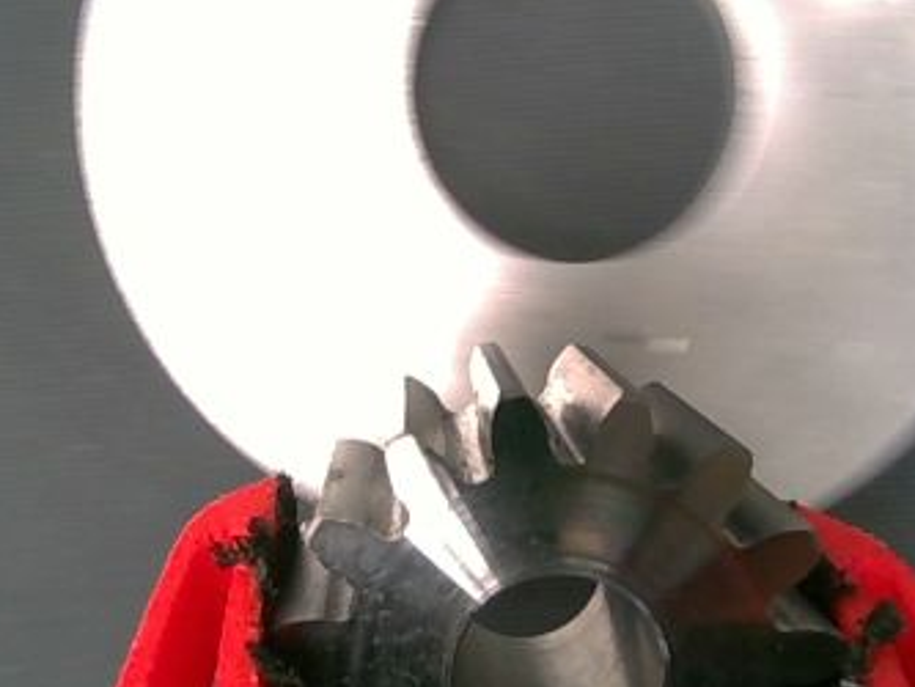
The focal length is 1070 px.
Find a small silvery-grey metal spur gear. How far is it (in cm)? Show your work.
Position in the image: (471, 614)
Edges: (278, 632), (836, 632)
Size in pixels = 836 − 278 = 558 px
True size ≈ 4.0 cm
Depth = focal length × true size ÷ size in pixels = 1070 × 4.0 ÷ 558 = 7.7 cm
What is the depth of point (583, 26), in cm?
15.3
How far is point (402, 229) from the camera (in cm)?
14.7
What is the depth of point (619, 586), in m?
0.07
